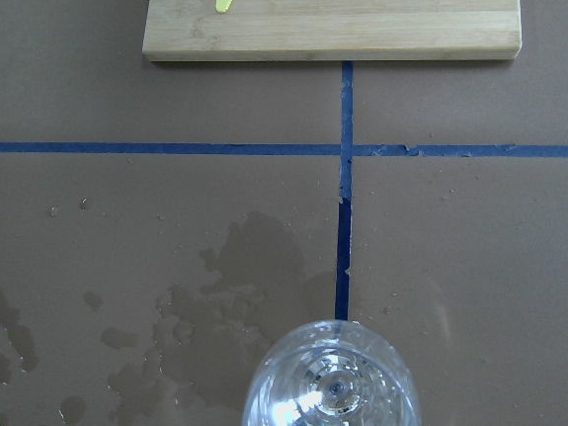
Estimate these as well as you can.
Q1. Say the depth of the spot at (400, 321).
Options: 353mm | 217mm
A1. 353mm

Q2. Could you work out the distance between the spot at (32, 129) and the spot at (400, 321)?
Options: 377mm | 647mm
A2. 377mm

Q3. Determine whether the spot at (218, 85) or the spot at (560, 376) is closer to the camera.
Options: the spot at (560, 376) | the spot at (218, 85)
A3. the spot at (560, 376)

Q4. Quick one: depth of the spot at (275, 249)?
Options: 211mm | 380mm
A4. 380mm

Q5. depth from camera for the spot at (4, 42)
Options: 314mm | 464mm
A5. 464mm

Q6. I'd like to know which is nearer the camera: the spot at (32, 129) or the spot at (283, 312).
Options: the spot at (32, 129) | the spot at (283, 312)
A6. the spot at (283, 312)

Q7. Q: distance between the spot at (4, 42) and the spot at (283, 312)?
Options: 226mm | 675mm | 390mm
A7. 390mm

